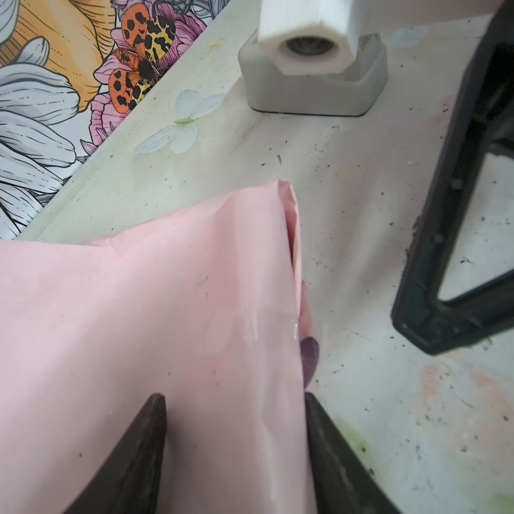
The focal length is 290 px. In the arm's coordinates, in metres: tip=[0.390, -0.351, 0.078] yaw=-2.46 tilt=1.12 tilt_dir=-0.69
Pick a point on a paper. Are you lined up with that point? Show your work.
Paper: at (99, 333)
Where the gripper would land if it went straight down: (230, 414)
Error right in the picture ≈ -0.052 m
Error up in the picture ≈ 0.028 m
Picture right, in the arm's axes = (cos(yaw), sin(yaw)) = (cos(-2.46), sin(-2.46)) = (-0.777, -0.630)
Picture up, in the arm's axes = (-sin(yaw), cos(yaw)) = (0.630, -0.777)
Move = error right · picture right + error up · picture up = -0.052 · (-0.777, -0.630) + 0.028 · (0.630, -0.777) = (0.058, 0.011) m
Goal = tip + move = (0.390, -0.351) + (0.058, 0.011) = (0.448, -0.340) m
Length of the move = √(0.058² + 0.011²) = 0.059 m
Lined up (within 0.02 m)? 0.059 ≥ 0.02, so no
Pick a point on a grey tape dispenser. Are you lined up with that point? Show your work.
Grey tape dispenser: at (312, 95)
Where the gripper would land if it went straight down: (230, 414)
Error right in the picture ≈ 0.056 m
Error up in the picture ≈ 0.218 m
Picture right, in the arm's axes = (cos(yaw), sin(yaw)) = (cos(-2.46), sin(-2.46)) = (-0.777, -0.630)
Picture up, in the arm's axes = (-sin(yaw), cos(yaw)) = (0.630, -0.777)
Move = error right · picture right + error up · picture up = 0.056 · (-0.777, -0.630) + 0.218 · (0.630, -0.777) = (0.094, -0.205) m
Goal = tip + move = (0.390, -0.351) + (0.094, -0.205) = (0.484, -0.556) m
Length of the move = √(0.094² + (-0.205)²) = 0.226 m
Lined up (within 0.02 m)? 0.226 ≥ 0.02, so no
